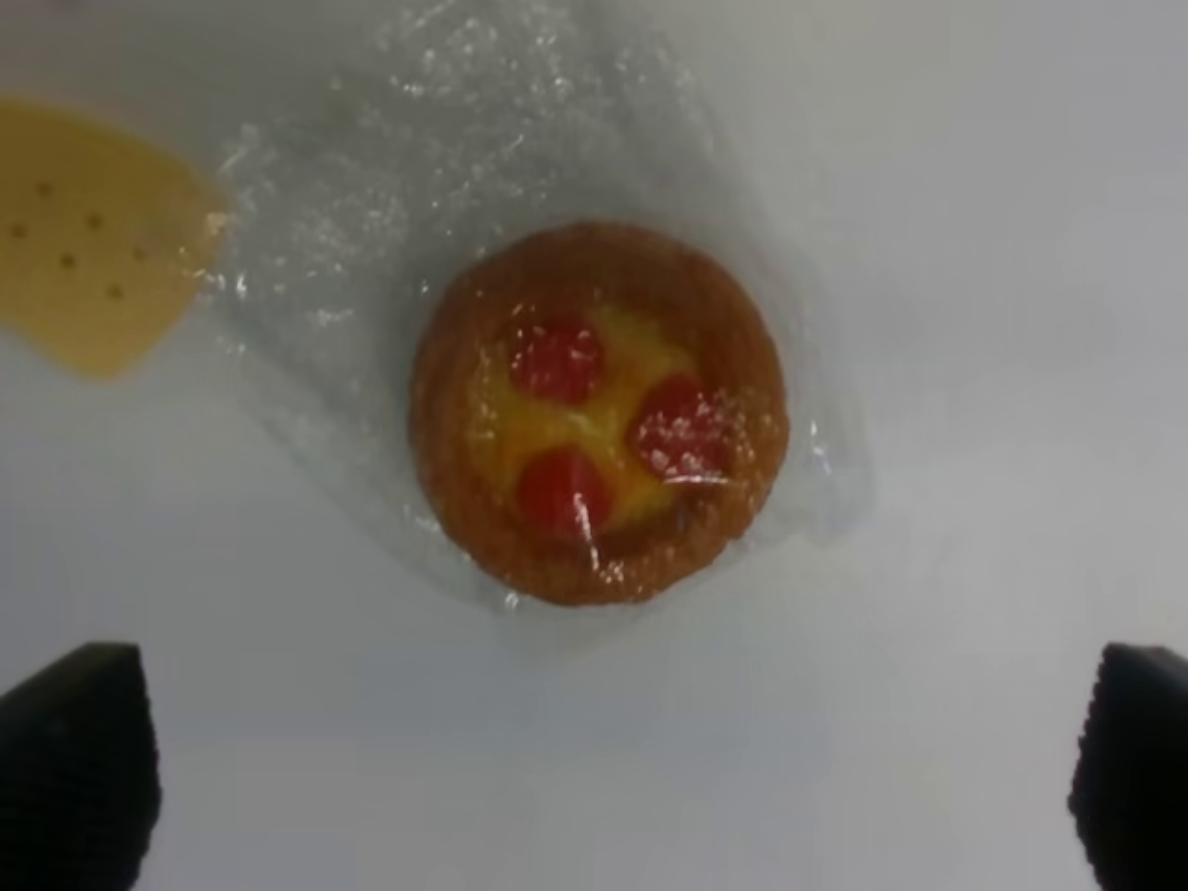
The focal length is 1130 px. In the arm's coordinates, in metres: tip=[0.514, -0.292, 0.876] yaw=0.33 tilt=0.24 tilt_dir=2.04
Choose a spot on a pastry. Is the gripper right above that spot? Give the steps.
Pastry: at (598, 411)
Where the gripper would land: (610, 524)
Error right in the image ≈ -0.003 m
Error up in the image ≈ 0.022 m
Image right, in the arm's axes = (cos(yaw), sin(yaw)) = (cos(0.33), sin(0.33)) = (0.946, 0.324)
Image up, in the arm's axes = (-sin(yaw), cos(yaw)) = (-0.324, 0.946)
Move = error right * image right + error up * image up = -0.003 * (0.946, 0.324) + 0.022 * (-0.324, 0.946) = (-0.010, 0.020) m
Goal = tip + move = (0.514, -0.292) + (-0.010, 0.020) = (0.504, -0.272) m
Distance to move = sqrt((-0.010)^2 + 0.020^2) = 0.022 m
Lined up (within 0.02 m)? 0.022 >= 0.02, so no
